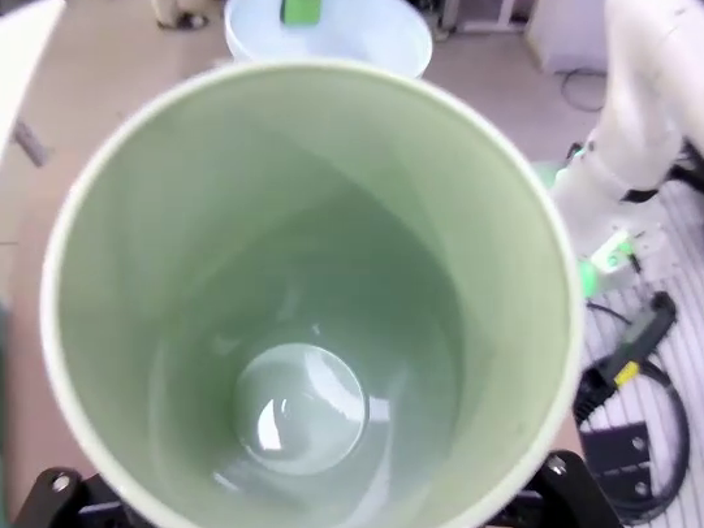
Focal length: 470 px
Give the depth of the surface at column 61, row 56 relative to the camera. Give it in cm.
211.0 cm
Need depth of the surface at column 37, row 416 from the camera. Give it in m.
0.407 m
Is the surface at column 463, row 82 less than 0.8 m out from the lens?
no
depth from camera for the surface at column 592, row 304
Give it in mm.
624 mm
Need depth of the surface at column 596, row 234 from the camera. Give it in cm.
59.4 cm
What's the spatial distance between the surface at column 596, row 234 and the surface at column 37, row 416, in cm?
72.9 cm
